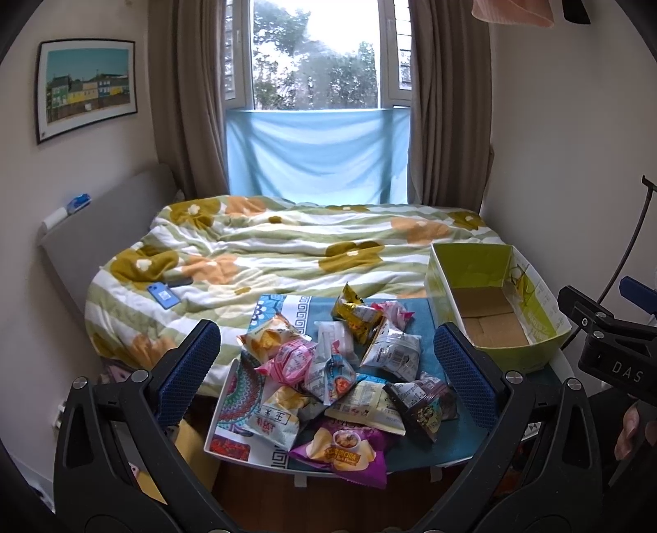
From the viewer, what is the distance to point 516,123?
0.869m

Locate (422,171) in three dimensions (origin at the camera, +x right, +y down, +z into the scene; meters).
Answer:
(0.539, -0.462, 1.321)

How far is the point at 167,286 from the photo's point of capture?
87.8 centimetres

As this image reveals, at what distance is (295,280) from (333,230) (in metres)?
0.376

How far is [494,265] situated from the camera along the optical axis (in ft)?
1.832

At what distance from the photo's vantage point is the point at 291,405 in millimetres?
315

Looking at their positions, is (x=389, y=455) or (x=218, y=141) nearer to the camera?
(x=389, y=455)

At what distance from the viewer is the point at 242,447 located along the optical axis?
0.297 metres

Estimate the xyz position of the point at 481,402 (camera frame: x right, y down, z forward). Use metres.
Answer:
(0.057, 0.056, 0.068)

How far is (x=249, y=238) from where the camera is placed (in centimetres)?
119.4

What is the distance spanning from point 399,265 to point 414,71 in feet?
3.322

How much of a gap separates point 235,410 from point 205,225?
1.069m

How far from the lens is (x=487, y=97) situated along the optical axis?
3.287ft

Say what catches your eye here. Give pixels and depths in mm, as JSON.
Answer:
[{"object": "purple chip bag", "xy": [343, 449], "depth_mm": 248}, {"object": "flowered quilt", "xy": [288, 246], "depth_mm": 1134}, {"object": "blue phone", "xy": [163, 295], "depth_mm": 829}]

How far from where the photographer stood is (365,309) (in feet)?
1.574

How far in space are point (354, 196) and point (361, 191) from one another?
57 millimetres

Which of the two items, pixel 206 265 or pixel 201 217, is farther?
pixel 201 217

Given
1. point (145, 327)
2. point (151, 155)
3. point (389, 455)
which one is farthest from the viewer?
point (151, 155)
